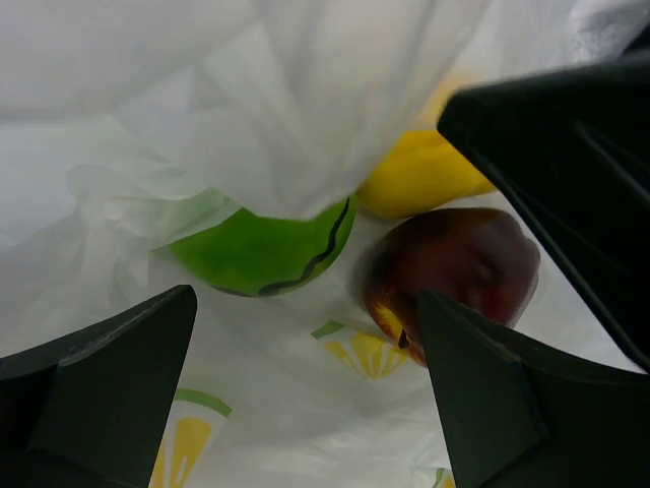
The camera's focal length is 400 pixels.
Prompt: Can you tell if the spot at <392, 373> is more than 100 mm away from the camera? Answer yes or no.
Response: Yes

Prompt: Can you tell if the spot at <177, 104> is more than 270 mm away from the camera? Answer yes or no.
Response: No

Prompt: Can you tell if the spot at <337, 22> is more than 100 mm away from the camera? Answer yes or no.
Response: Yes

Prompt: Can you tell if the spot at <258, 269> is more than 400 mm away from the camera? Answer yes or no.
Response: No

